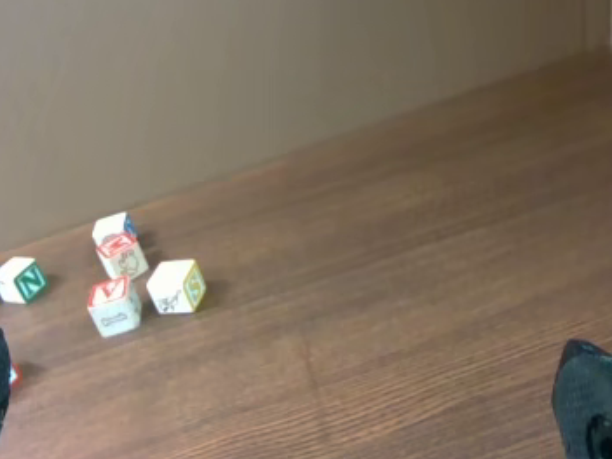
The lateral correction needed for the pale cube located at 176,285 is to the left.
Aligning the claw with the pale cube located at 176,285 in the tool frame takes 8cm to the left and 19cm down.
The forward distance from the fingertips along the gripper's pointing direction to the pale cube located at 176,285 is 27cm.
